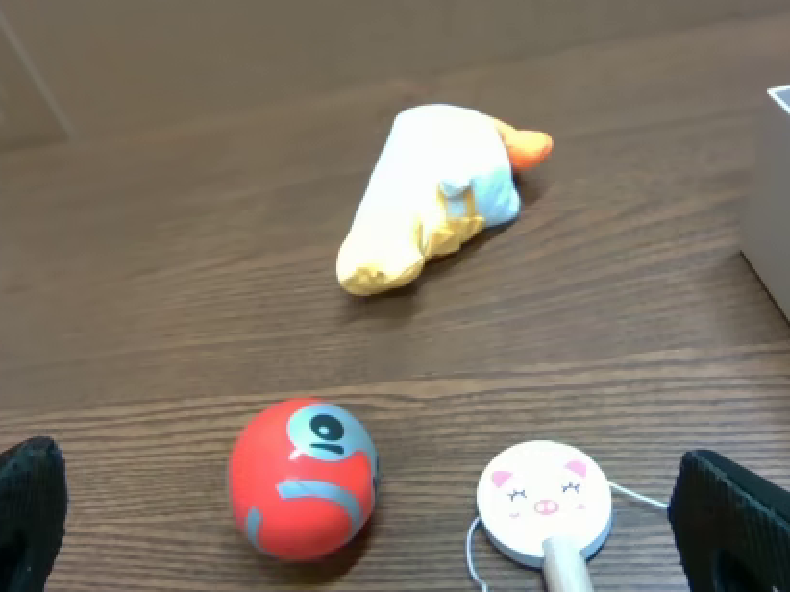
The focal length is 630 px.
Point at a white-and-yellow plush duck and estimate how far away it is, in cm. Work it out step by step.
Location: (427, 193)
Edges: (370, 181), (483, 229)
Size in pixels = √((483 - 370)² + (229 - 181)²) = 123 px
Actual size ≈ 7.2 cm
Distance = focal length × actual size / size in pixels = 630 × 7.2 / 123 = 36.9 cm
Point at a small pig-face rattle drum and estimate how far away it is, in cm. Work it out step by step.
Location: (543, 498)
Edges: (477, 492), (608, 535)
Size in pixels = √((608 - 477)² + (535 - 492)²) = 138 px
Actual size ≈ 5.0 cm
Distance = focal length × actual size / size in pixels = 630 × 5.0 / 138 = 22.8 cm
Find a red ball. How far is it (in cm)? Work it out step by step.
Location: (304, 477)
Edges: (227, 480), (377, 480)
Size in pixels = 377 - 227 = 150 px
Actual size ≈ 5.6 cm
Distance = focal length × actual size / size in pixels = 630 × 5.6 / 150 = 23.5 cm
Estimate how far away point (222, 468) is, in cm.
29.3
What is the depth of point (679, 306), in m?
0.307
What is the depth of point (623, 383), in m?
0.281
